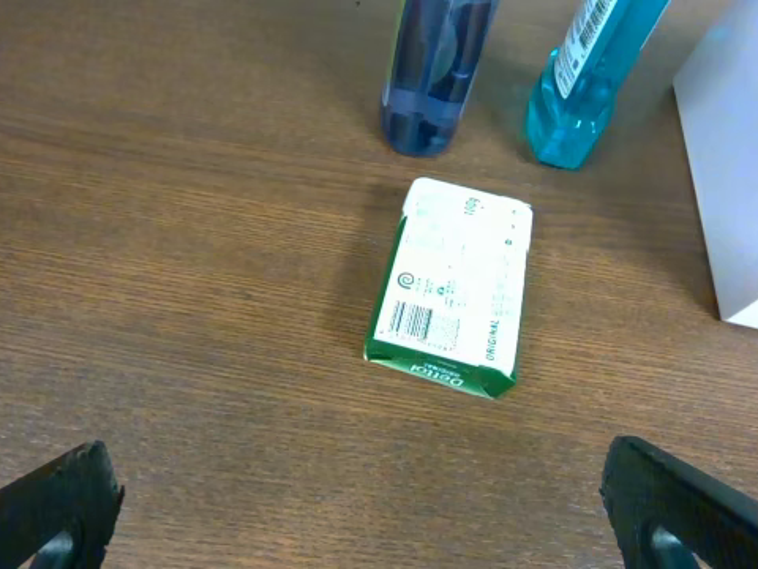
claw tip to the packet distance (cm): 11.7
